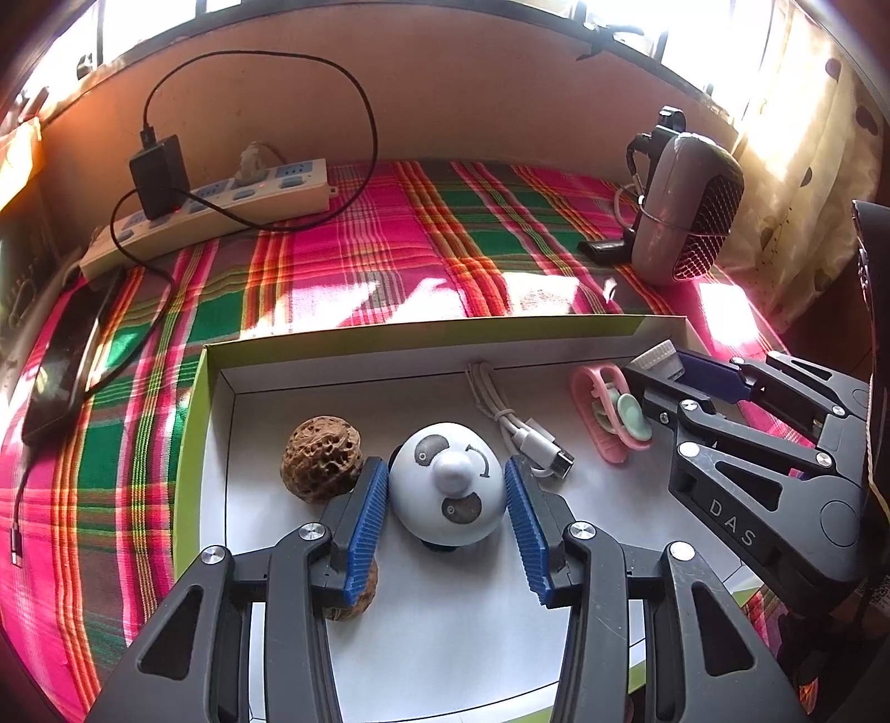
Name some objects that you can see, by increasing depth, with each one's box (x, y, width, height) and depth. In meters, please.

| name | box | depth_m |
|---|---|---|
| green white cardboard box | [174, 315, 586, 408] | 0.096 |
| brown walnut | [280, 416, 84, 87] | 0.102 |
| white USB cable | [466, 362, 108, 117] | 0.129 |
| pink plastic clip | [571, 363, 80, 101] | 0.153 |
| gray mesh speaker | [631, 133, 113, 152] | 0.167 |
| white power strip | [80, 159, 257, 122] | 0.216 |
| white plug | [234, 141, 33, 45] | 0.220 |

